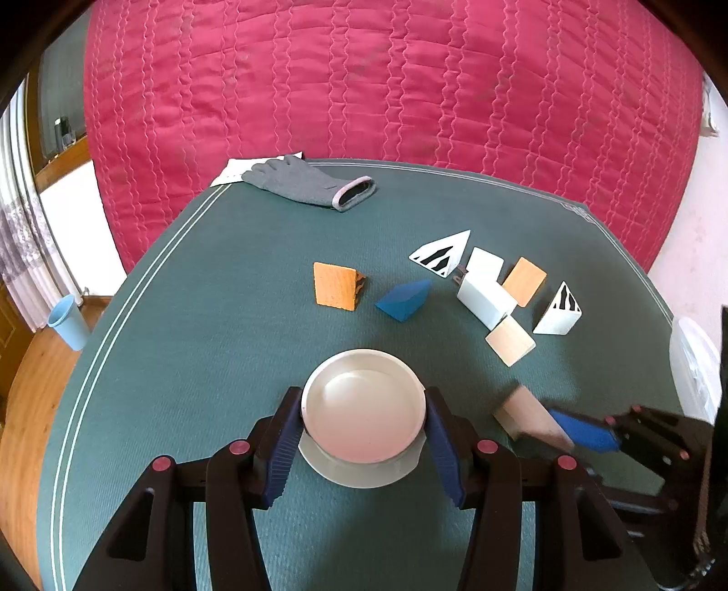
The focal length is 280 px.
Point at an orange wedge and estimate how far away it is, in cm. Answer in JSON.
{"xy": [335, 286], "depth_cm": 19.3}
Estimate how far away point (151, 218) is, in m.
0.496
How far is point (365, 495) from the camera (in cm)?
12.7
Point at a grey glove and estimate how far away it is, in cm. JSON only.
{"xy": [310, 182], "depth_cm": 33.1}
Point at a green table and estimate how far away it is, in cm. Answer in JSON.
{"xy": [182, 363], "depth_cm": 16.8}
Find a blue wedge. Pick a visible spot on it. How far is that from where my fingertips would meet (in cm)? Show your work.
Where the fingertips would meet: pixel (365, 392), depth ≈ 13.1 cm
Blue wedge: pixel (405, 299), depth ≈ 19.3 cm
Forward = object depth - fingertip depth = 19.3 - 13.1 = 6.2 cm
Right of the fingertips ≈ 2.8 cm
Down from the fingertips ≈ -4.9 cm
Distance = √(forward² + right² + down²) = √(6.2² + 2.8² + (-4.9)²) = 8.4 cm
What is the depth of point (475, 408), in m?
0.163
